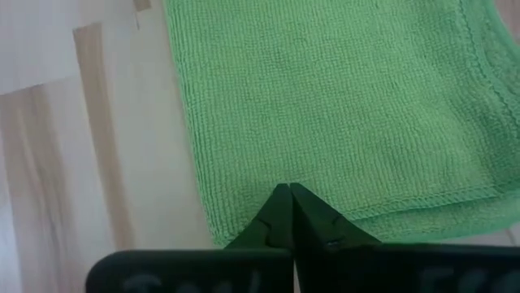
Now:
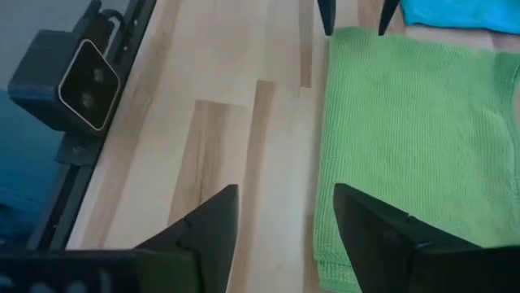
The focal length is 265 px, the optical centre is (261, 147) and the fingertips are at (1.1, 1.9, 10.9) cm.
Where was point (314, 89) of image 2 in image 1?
[158, 7]
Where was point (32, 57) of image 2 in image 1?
out of view
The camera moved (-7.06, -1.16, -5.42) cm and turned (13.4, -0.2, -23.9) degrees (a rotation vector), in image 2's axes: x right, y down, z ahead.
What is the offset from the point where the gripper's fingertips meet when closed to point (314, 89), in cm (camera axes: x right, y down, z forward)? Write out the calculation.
Match in image 1: (158, 7)
Lens distortion: small
With the camera's turn undone = (158, 7) rotated by (-13.4, 0.2, 23.9) degrees = (216, 52)
Parallax in x = 216 − 314 = -98 px
Pixels from centre = 216 − 261 = -45 px
Depth = (focal length × move right − pixels from centre × move ahead) / parallax = (265 × (-7.06) − (-45) × (-5.42)) / (-98) = (-1870.9 − 243.9) / (-98) = -2114.8 / (-98) = 21.6 cm
Right of the camera = (x − centre x) × depth / focal length = (314 − 261) × 21.6 / 265 = 4.3 cm
Down from the camera = (y − centre y) × depth / focal length = (89 − 147) × 21.6 / 265 = -4.7 cm
From the fingertips = (right, down, depth) − fingertips = (4.3, -4.7, 21.6) − (1.1, 1.9, 10.9) = (3.2, -6.6, 10.7) cm
Between the fingers? no
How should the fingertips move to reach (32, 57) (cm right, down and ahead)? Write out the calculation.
Match in image 1: out of view, so can't triangulate
Depth by eye ≈ 13.7 cm
Right of the camera ≈ -12.0 cm
Down from the camera ≈ -4.7 cm
From the fingertips = (right, down, depth) − fingertips = (-12.0, -4.7, 13.7) − (1.1, 1.9, 10.9) = (-13.1, -6.6, 2.8) cm
Between the fingers? no
